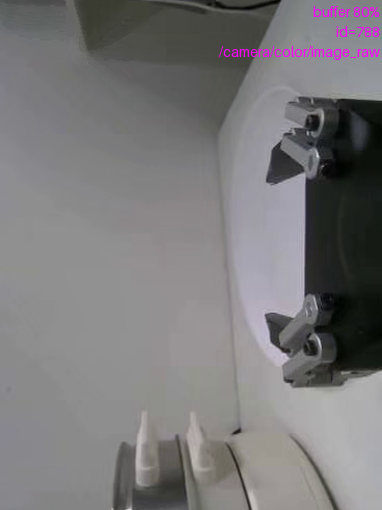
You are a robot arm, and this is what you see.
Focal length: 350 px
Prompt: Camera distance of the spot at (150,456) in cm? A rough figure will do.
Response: about 35cm

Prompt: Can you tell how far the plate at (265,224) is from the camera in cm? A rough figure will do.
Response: about 48cm

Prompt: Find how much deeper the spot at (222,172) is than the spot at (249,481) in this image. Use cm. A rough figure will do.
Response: about 39cm

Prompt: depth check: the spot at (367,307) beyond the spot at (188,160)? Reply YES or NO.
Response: NO

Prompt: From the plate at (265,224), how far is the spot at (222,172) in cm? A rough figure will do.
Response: about 29cm

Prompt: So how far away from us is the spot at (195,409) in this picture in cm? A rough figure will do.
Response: about 71cm

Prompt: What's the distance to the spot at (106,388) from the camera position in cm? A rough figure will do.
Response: about 69cm

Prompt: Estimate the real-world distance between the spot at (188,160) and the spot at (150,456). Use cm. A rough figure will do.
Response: about 58cm

